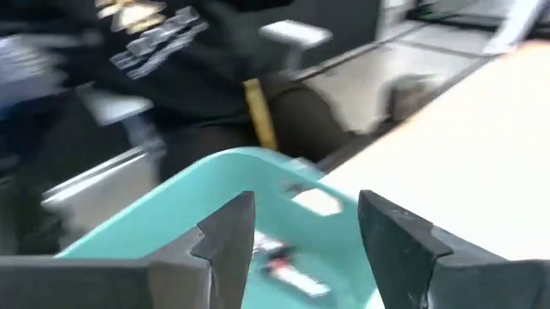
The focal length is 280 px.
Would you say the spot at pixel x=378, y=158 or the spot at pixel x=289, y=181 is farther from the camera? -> the spot at pixel x=378, y=158
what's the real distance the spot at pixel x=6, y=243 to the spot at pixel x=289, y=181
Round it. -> about 0.26 m
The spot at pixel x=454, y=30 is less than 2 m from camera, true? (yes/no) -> yes
